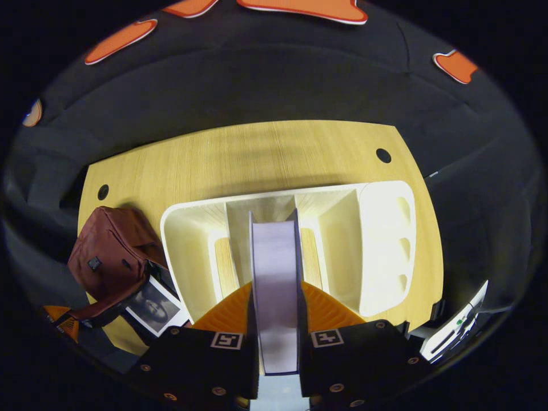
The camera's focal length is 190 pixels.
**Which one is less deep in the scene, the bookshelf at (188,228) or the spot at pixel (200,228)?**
The bookshelf at (188,228).

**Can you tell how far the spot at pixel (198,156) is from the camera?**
41.3 cm.

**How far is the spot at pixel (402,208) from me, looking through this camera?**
21.8 cm.

